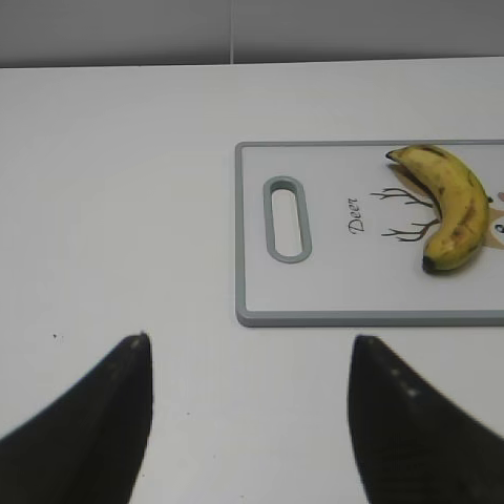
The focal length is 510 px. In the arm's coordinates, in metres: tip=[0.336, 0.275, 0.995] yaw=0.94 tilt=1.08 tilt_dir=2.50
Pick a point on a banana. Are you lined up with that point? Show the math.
Banana: pixel (456, 189)
Where the gripper would land if lowered vertically: below the picture
Gap right in the picture ≈ 0.185 m
Gap up in the picture ≈ 0.275 m
Picture right, in the arm's axes = (cos(yaw), sin(yaw)) = (cos(0.94), sin(0.94)) = (0.590, 0.808)
Picture up, in the arm's axes = (-sin(yaw), cos(yaw)) = (-0.808, 0.590)
Move = gap right × picture right + gap up × picture up = 0.185 × (0.590, 0.808) + 0.275 × (-0.808, 0.590) = (-0.113, 0.312) m
Target = tip + move = (0.336, 0.275) + (-0.113, 0.312) = (0.223, 0.587) m
Length of the move = √((-0.113)² + 0.312²) = 0.332 m
Lined up (within 0.02 m)? 0.332 ≥ 0.02, so no
